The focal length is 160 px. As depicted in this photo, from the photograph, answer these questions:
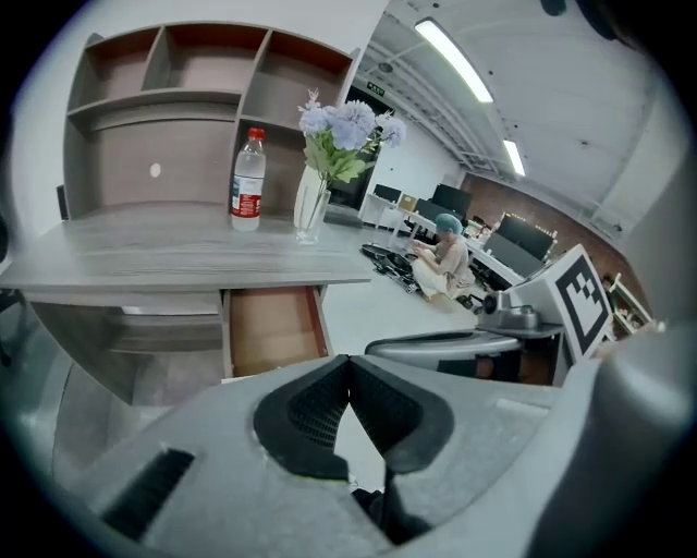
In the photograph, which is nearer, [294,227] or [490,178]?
[294,227]

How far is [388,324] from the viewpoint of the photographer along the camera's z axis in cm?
131.9

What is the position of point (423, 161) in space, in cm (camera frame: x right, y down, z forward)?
(181.4, -278.6, 334.8)

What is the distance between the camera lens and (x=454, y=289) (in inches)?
80.68

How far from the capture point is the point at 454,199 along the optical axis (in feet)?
6.399

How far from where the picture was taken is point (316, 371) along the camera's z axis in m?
0.083

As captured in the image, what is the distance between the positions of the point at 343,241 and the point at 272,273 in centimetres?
236.8

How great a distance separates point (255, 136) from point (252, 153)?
36 mm

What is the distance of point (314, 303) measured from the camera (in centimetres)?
35.7

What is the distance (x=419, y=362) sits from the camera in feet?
0.283

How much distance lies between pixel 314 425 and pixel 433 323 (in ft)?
5.817

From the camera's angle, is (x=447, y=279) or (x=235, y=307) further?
(x=447, y=279)

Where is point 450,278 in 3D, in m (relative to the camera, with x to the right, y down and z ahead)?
(1.094, 0.032, 1.609)

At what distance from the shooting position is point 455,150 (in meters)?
3.093

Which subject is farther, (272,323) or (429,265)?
(429,265)

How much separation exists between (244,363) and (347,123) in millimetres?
444

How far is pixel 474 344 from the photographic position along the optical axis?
3.06 inches

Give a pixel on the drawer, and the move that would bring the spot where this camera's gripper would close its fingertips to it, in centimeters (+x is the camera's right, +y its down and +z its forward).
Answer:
(271, 326), offset (-17.5, 5.7, 21.9)
